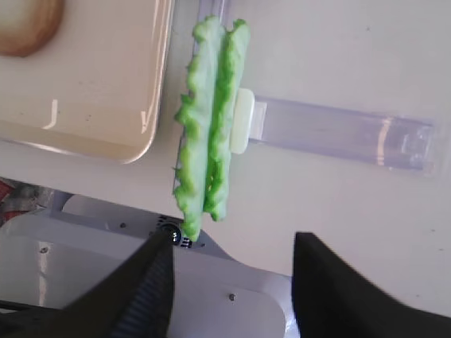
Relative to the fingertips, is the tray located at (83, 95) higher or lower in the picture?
Higher.
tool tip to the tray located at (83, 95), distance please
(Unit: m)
Roughly 0.234 m.
